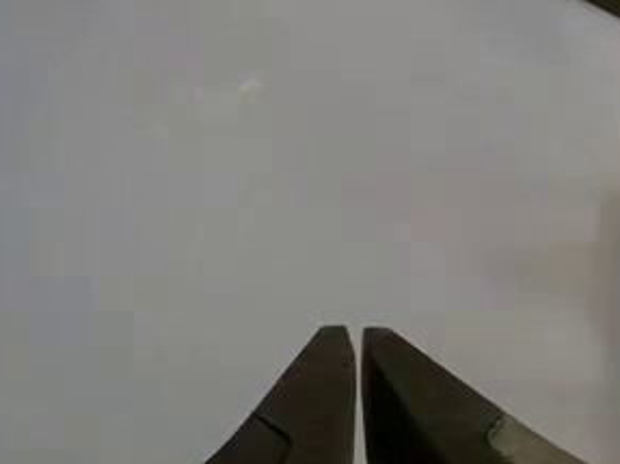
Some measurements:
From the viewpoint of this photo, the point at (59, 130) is 0.324 m away.
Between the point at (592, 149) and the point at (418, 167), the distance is 0.146 m.
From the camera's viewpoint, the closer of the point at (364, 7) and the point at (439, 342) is the point at (439, 342).
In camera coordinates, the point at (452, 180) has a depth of 0.398 m.
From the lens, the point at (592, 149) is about 0.465 m away.
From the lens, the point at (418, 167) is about 0.394 m away.
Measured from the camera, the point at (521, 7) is 0.557 m away.
